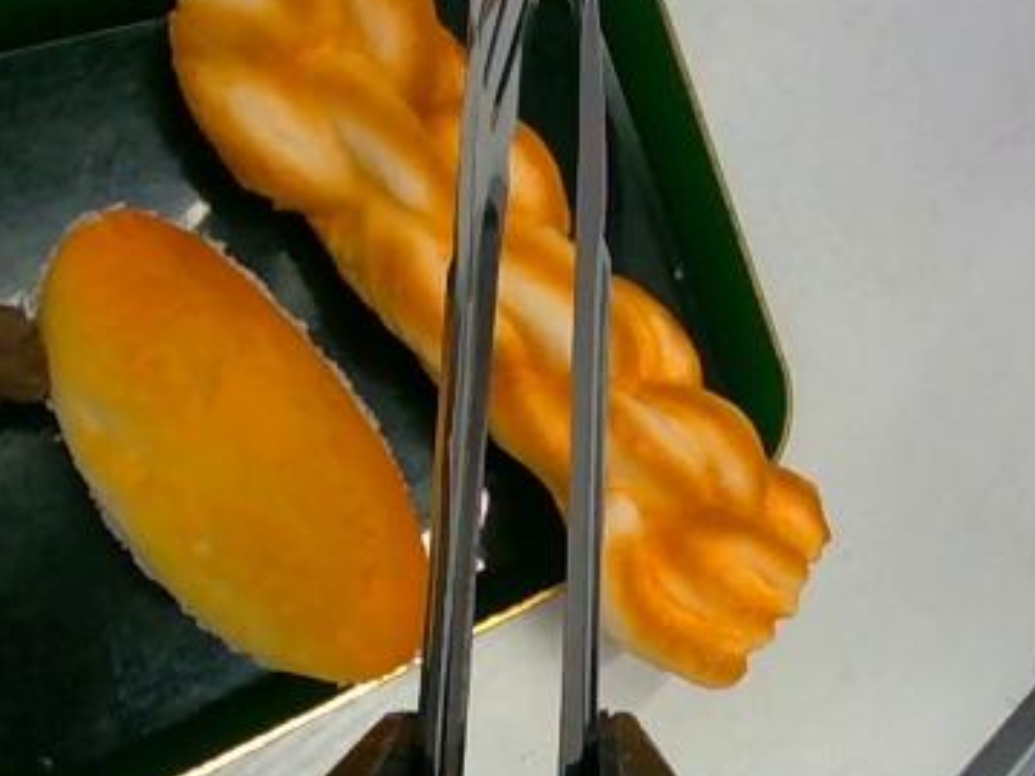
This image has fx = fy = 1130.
Query: If the camera rolled a half turn around its lens axis, which side of the image would the orange oval roll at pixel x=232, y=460 be on, left or right?
A) left
B) right
Result: B) right
Query: Which side of the image is free of the orange oval roll, left or right?
A) right
B) left
Result: A) right
